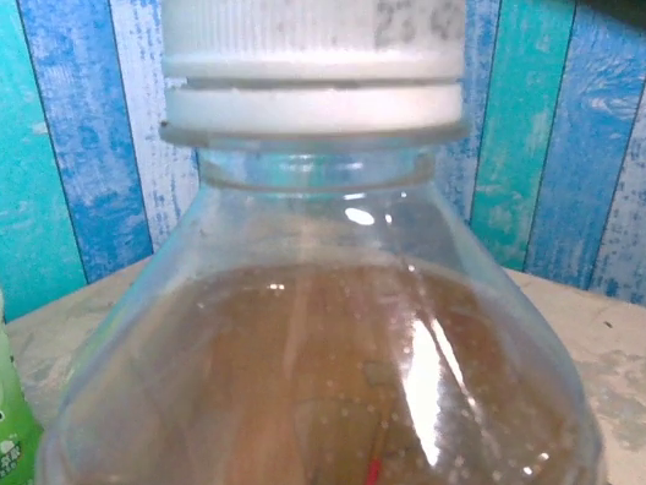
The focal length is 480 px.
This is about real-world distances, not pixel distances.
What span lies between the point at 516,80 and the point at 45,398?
23.27 inches

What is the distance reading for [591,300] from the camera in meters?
0.534

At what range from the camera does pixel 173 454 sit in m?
0.060

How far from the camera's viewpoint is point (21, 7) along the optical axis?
44.2 cm

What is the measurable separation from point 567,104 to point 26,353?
2.056 feet

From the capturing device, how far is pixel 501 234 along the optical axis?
65.2 cm

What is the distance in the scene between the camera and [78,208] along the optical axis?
0.537 meters

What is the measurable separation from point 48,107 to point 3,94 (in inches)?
1.68

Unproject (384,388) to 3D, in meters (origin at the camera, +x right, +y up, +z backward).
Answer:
(0.008, -0.019, -0.063)

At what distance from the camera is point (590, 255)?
59.4cm

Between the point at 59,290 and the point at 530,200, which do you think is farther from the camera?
the point at 530,200

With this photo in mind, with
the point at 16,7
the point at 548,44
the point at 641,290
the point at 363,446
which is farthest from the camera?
the point at 641,290

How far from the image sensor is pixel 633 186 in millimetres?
539

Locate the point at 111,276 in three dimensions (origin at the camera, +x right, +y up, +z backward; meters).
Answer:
(-0.252, -0.040, -0.567)

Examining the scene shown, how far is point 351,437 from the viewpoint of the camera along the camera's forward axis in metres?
0.059

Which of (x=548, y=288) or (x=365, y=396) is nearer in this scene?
(x=365, y=396)

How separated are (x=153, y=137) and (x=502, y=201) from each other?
45.9 centimetres
